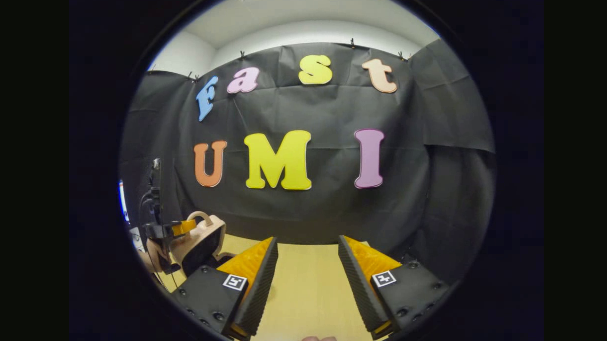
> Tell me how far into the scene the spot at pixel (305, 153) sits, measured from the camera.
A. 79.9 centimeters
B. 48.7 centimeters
A
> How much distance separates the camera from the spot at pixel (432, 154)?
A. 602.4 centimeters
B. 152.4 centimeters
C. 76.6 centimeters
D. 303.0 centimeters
C
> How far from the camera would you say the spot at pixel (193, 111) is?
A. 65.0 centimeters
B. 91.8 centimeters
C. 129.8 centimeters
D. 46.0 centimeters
B
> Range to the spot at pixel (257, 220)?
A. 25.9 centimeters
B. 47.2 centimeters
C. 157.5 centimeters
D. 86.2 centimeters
D
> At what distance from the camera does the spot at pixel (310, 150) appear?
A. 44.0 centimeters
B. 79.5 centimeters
B
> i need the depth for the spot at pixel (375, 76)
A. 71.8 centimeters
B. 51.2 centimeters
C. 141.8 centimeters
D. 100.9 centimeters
A
